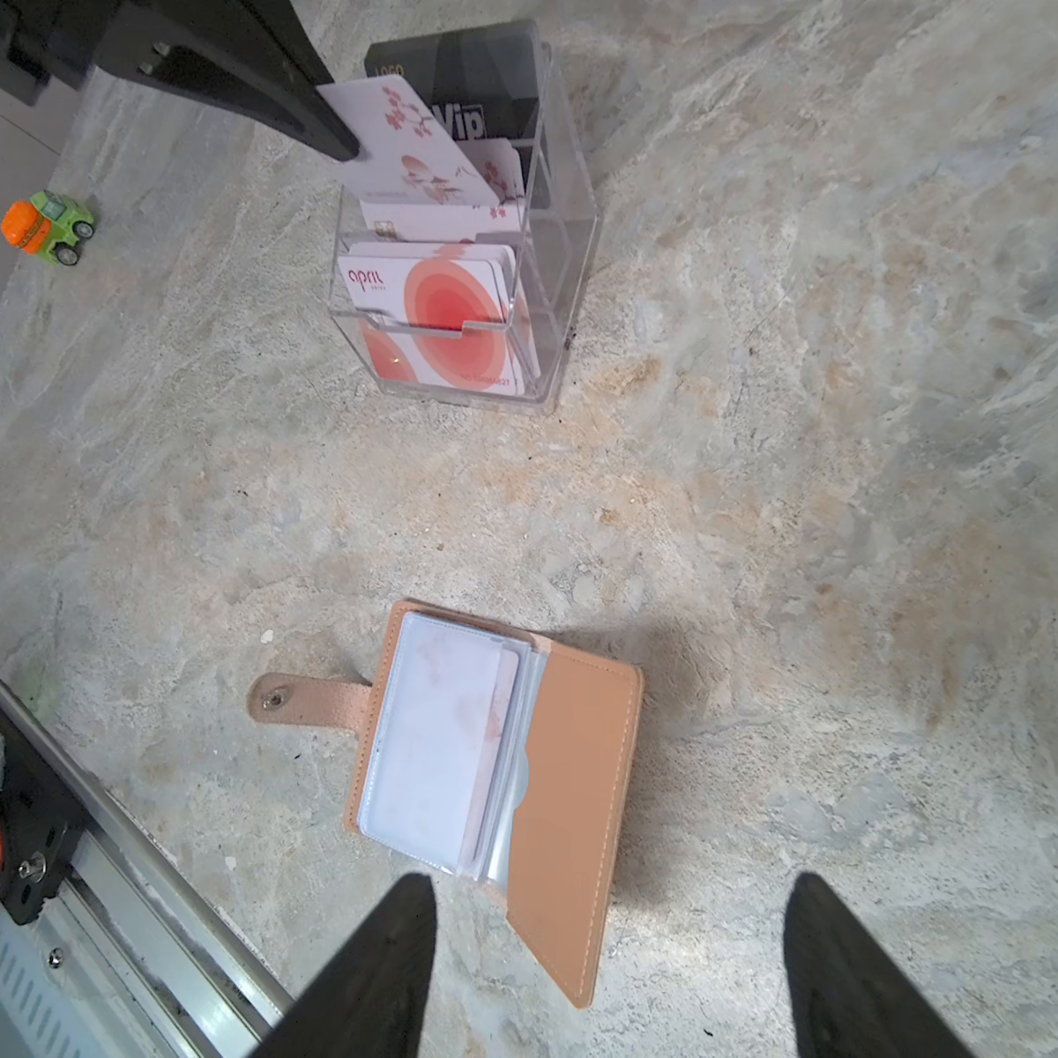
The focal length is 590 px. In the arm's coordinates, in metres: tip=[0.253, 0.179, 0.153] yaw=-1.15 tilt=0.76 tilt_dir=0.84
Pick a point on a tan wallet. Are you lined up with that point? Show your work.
Tan wallet: at (584, 725)
Going straight down, the gripper lands at: (741, 786)
Gap right in the image ~ -0.051 m
Gap up in the image ~ 0.022 m
Image right, in the arm's axes = (cos(yaw), sin(yaw)) = (cos(-1.15), sin(-1.15)) = (0.408, -0.913)
Image up, in the arm's axes = (-sin(yaw), cos(yaw)) = (0.913, 0.408)
Move = gap right * image right + gap up * image up = -0.051 * (0.408, -0.913) + 0.022 * (0.913, 0.408) = (-0.001, 0.056) m
New position = tip + move = (0.253, 0.179) + (-0.001, 0.056) = (0.252, 0.235) m
Length of the move = sqrt((-0.001)**2 + 0.056**2) = 0.056 m
Lined up (within 0.02 m)? 0.056 >= 0.02, so no
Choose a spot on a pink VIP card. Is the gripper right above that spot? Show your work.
Pink VIP card: at (413, 167)
Going straight down, the gripper lands at: (741, 786)
Gap right in the image ~ -0.107 m
Gap up in the image ~ 0.222 m
Image right, in the arm's axes = (cos(yaw), sin(yaw)) = (cos(-1.15), sin(-1.15)) = (0.408, -0.913)
Image up, in the arm's axes = (-sin(yaw), cos(yaw)) = (0.913, 0.408)
Move = gap right * image right + gap up * image up = -0.107 * (0.408, -0.913) + 0.222 * (0.913, 0.408) = (0.159, 0.188) m
New position = tip + move = (0.253, 0.179) + (0.159, 0.188) = (0.412, 0.367) m
Length of the move = sqrt(0.159**2 + 0.188**2) = 0.246 m
Lined up (within 0.02 m)? 0.246 >= 0.02, so no
